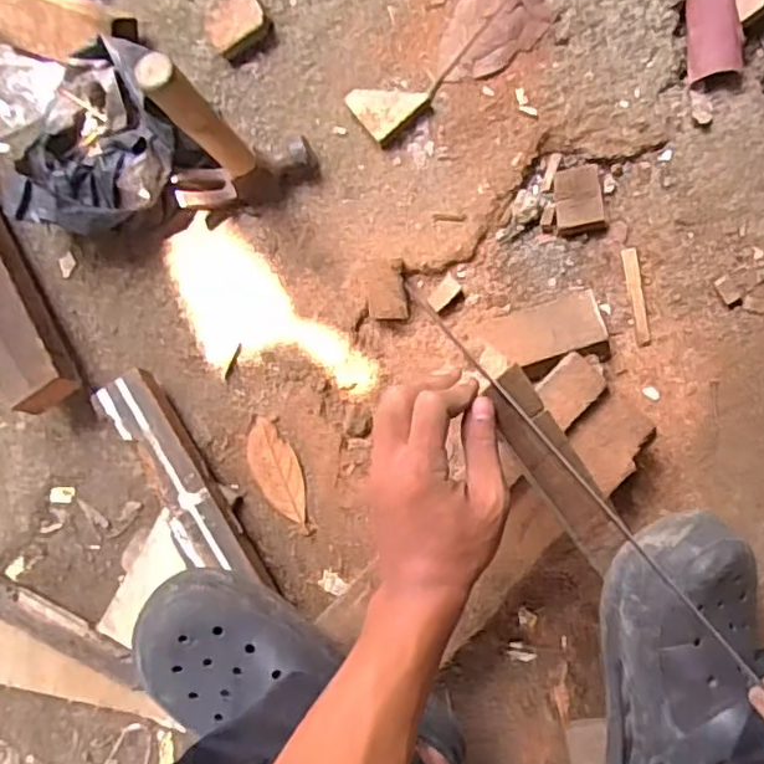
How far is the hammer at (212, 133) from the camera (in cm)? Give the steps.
Edges: (135, 66), (317, 174)
Actual span across the view ~ 17.3 cm
Span in pixels = sqrt((317 - 135)**2 + (174 - 66)**2) = 212 px
Focal length ~ 700 px
Depth = focal length * actual span / span in pixels = 700 * 17.3 / 212 = 57.1 cm
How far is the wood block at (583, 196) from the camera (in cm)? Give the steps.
Edges: (580, 165), (580, 234)
Actual span across the view ~ 6.2 cm
Span in pixels = 234 - 165 = 69 px
Depth = focal length * actual span / span in pixels = 700 * 6.2 / 69 = 62.9 cm
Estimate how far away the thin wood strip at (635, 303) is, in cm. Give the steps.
Edges: (628, 247), (643, 346)
Actual span across the view ~ 9.0 cm
Span in pixels = sqrt((643 - 628)**2 + (346 - 247)**2) = 100 px
Depth = focal length * actual span / span in pixels = 700 * 9.0 / 100 = 63.0 cm
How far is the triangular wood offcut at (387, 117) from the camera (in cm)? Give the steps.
Edges: (344, 102), (429, 102)
Actual span across the view ~ 8.0 cm
Span in pixels = 429 - 344 = 85 px
Depth = focal length * actual span / span in pixels = 700 * 8.0 / 85 = 65.9 cm
